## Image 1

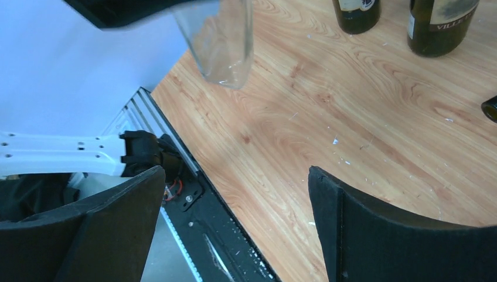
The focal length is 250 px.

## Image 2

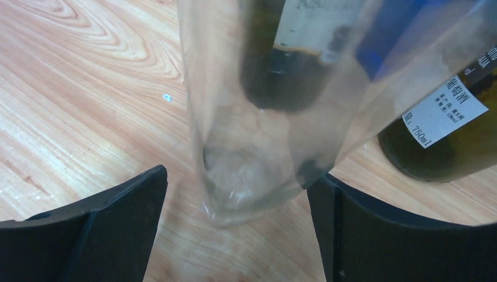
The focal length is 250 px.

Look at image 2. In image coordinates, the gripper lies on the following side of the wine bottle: left.
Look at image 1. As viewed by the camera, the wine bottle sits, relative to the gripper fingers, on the right.
